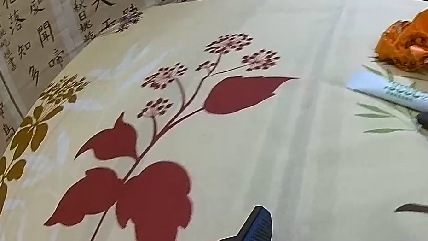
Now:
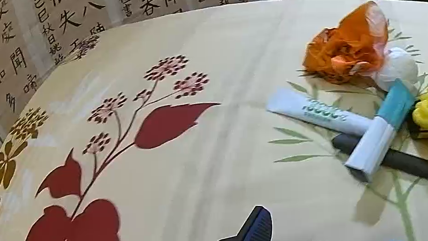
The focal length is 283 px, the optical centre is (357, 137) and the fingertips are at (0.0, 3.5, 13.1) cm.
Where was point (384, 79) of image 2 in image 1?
out of view
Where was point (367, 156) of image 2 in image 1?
out of view
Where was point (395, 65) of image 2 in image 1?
out of view
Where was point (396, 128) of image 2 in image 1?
out of view
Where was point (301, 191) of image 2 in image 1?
[392, 158]
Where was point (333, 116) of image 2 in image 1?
[414, 96]
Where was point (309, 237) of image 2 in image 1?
[405, 198]
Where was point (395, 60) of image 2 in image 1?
out of view
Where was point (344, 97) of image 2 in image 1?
[418, 83]
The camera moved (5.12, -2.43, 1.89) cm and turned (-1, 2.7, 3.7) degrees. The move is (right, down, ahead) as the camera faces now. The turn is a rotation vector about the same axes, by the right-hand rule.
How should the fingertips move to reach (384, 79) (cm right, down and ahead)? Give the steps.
In image 1: out of view, so can't triangulate
Depth by eye ≈ 22.7 cm
Right of the camera ≈ 2.2 cm
Down from the camera ≈ -4.8 cm
Offset = (right, down, depth) - fingertips = (2.2, -4.8, 22.7) - (0.0, 3.5, 13.1) = (2.2, -8.3, 9.6) cm
Would closing now pinch that exact spot? no
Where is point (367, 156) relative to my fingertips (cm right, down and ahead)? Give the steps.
In image 1: out of view, so can't triangulate
Depth by eye ≈ 16.7 cm
Right of the camera = (x - centre x) * depth / focal length = (367 - 357) * 16.7 / 283 = 0.6 cm
Down from the camera = (y - centre y) * depth / focal length = (156 - 137) * 16.7 / 283 = 1.1 cm
Offset = (right, down, depth) - fingertips = (0.6, 1.1, 16.7) - (0.0, 3.5, 13.1) = (0.6, -2.4, 3.6) cm
Would closing now pinch that exact spot? no
